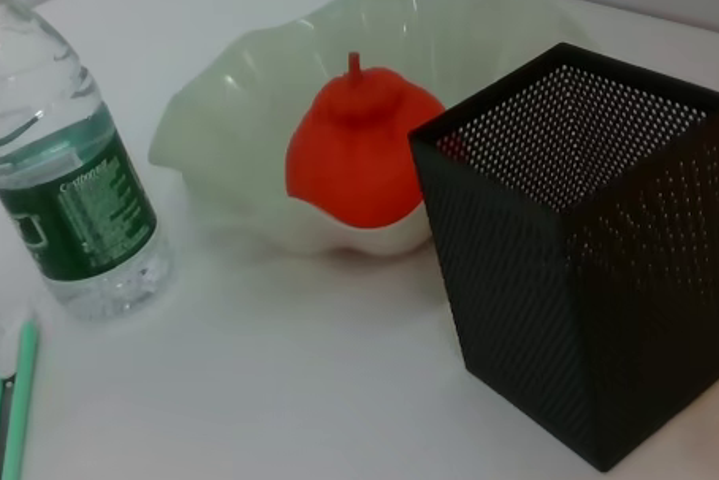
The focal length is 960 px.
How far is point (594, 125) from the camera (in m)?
0.342
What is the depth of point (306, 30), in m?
0.550
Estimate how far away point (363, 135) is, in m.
0.424
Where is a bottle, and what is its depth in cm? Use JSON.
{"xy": [37, 127], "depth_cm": 39.9}
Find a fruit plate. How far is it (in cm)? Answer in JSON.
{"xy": [463, 32], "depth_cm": 52.6}
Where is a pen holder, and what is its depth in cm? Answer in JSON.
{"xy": [578, 181], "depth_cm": 36.4}
